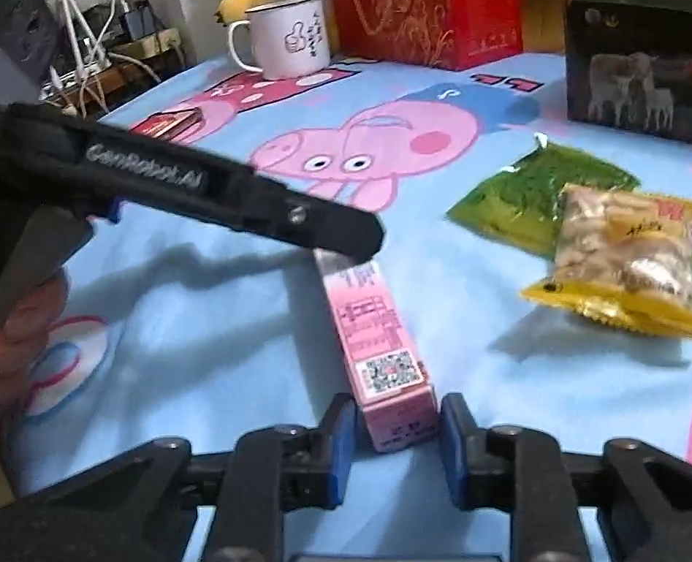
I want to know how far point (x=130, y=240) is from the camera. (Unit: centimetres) About 32.5 centimetres from the camera.
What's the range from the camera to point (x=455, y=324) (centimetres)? The depth is 20.3 centimetres.
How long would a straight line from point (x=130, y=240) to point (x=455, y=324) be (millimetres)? They're about 219 millimetres apart.
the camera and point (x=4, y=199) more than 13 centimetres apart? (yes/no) Yes
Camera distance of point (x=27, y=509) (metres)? Estimated at 0.063 metres.
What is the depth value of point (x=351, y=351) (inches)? Depth: 6.0 inches.
